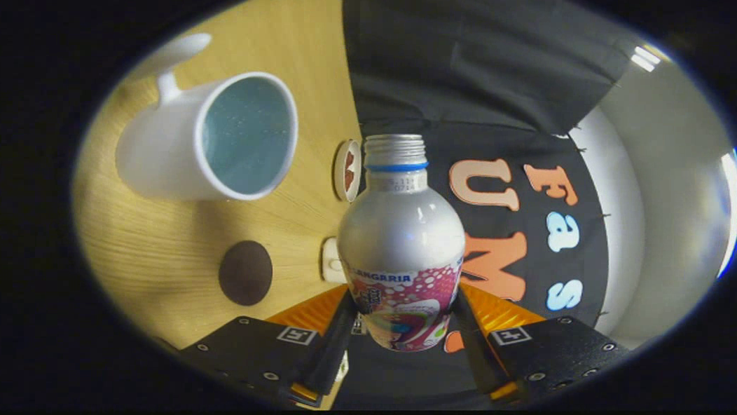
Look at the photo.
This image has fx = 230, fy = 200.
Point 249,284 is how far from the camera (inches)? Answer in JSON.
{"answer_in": 10.2}
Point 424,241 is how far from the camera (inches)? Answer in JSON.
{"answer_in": 3.6}
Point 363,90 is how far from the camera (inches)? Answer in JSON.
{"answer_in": 29.1}
